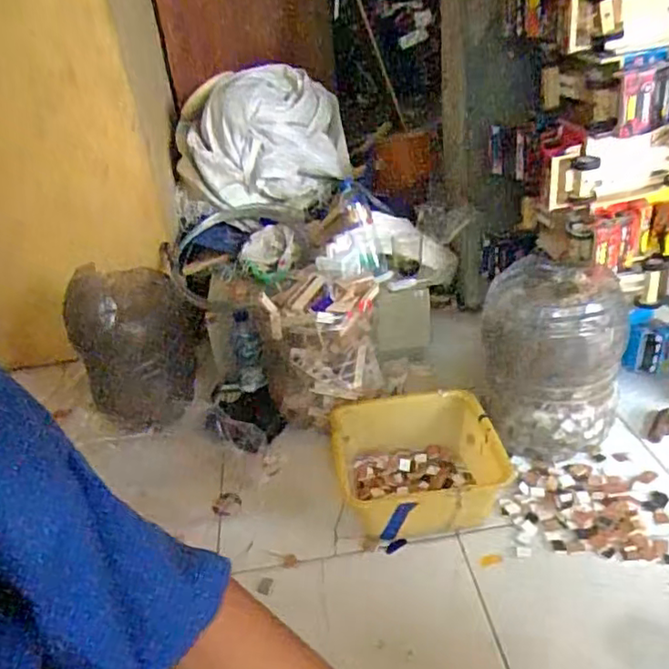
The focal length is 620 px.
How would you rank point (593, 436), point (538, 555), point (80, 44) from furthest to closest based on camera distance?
point (80, 44)
point (593, 436)
point (538, 555)

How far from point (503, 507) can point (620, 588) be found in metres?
0.21

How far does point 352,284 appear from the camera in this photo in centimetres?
120.7

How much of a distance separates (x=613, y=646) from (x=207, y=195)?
4.146ft

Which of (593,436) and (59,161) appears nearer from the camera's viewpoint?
(593,436)

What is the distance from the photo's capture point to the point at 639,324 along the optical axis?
50.20 inches

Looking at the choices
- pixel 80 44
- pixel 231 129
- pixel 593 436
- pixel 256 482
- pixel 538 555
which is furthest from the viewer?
pixel 231 129

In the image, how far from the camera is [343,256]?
4.387 ft

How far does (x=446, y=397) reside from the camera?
1.13 m

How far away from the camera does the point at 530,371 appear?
3.484ft

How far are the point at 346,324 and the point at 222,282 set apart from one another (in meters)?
0.45

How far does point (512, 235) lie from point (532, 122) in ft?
0.86

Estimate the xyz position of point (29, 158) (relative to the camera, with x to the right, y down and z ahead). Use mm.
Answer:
(-670, -388, 1362)

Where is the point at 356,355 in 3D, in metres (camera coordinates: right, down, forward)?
(0.043, 0.041, 1.181)

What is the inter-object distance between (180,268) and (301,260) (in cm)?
31.4

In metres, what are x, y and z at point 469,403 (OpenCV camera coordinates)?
(0.243, 0.124, 1.115)

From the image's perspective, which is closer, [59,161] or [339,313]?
[339,313]

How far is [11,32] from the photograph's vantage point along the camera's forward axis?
1.27 meters

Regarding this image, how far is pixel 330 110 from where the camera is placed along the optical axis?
1577 mm

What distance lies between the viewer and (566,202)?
116.1 centimetres

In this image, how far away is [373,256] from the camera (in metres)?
1.38

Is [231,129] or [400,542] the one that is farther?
[231,129]

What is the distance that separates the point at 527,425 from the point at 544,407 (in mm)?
50
